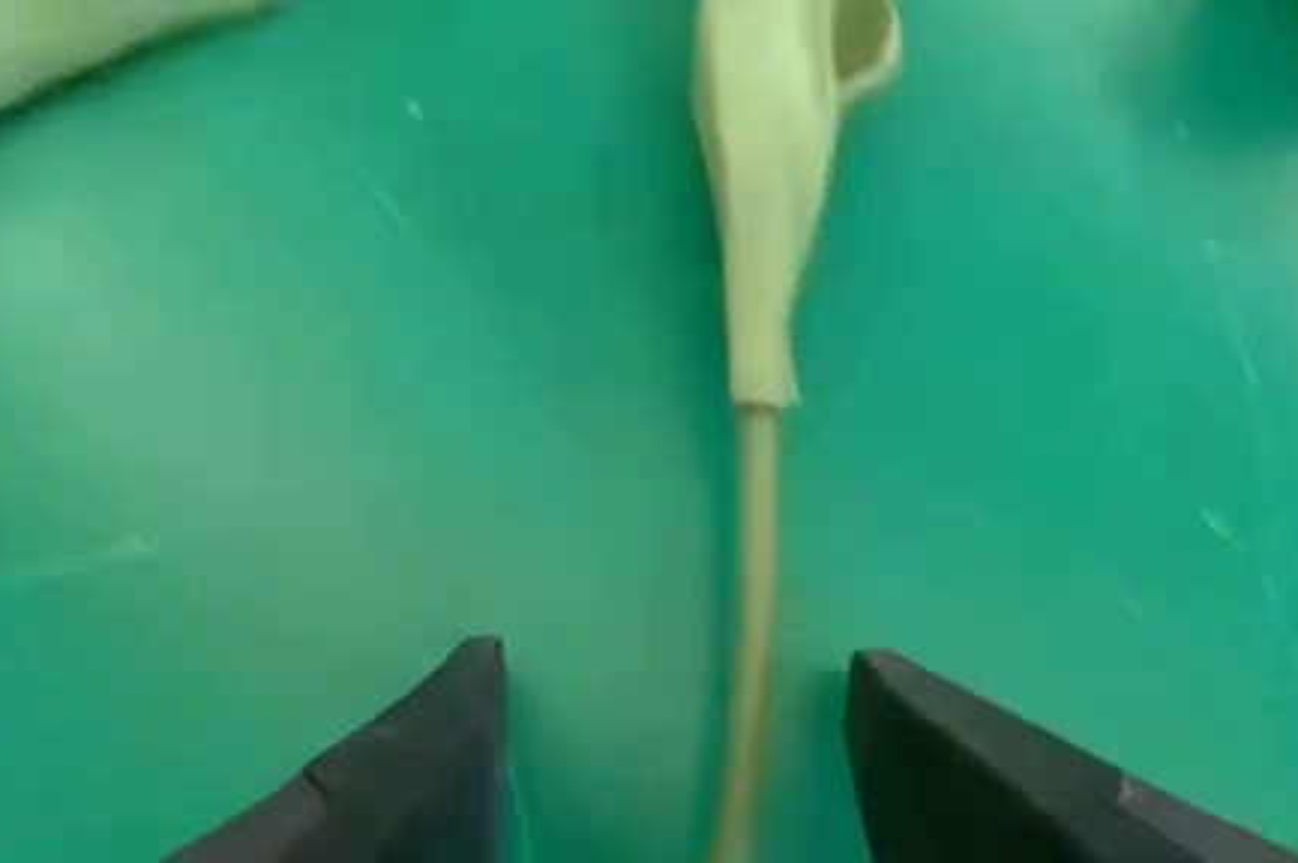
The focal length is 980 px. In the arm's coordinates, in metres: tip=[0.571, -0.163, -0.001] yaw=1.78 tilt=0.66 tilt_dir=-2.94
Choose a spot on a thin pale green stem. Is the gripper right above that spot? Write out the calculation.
Thin pale green stem: at (753, 636)
Going straight down, the gripper lands at: (680, 696)
Offset right in the image ≈ 0.007 m
Offset up in the image ≈ 0.005 m
Image right, in the arm's axes = (cos(yaw), sin(yaw)) = (cos(1.78), sin(1.78)) = (-0.208, 0.978)
Image up, in the arm's axes = (-sin(yaw), cos(yaw)) = (-0.978, -0.208)
Move = offset right × image right + offset up × image up = 0.007 × (-0.208, 0.978) + 0.005 × (-0.978, -0.208) = (-0.006, 0.006) m
Goal = tip + move = (0.571, -0.163) + (-0.006, 0.006) = (0.565, -0.157) m
Distance to move = √((-0.006)² + 0.006²) = 0.008 m
Lined up (within 0.02 m)? 0.008 < 0.02, so yes
